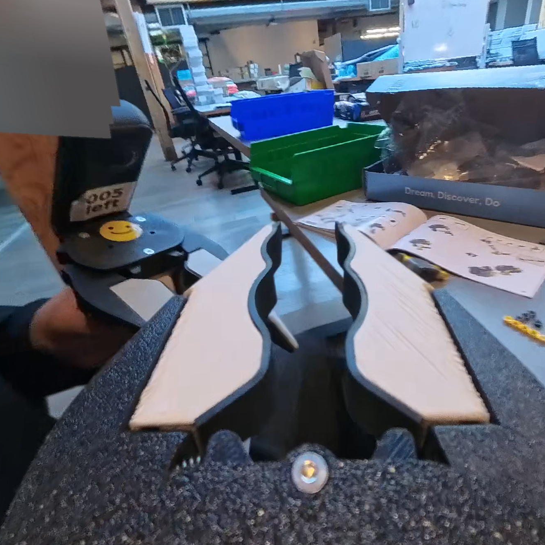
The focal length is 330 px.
- depth reading for point (x=380, y=344): 3.0 in
- camera-to-point (x=286, y=163) distance: 31.4 in
- farther item, point (x=280, y=442) vs point (x=334, y=177): Point (x=334, y=177)
- lens-to-point (x=147, y=179) distance: 169.8 in
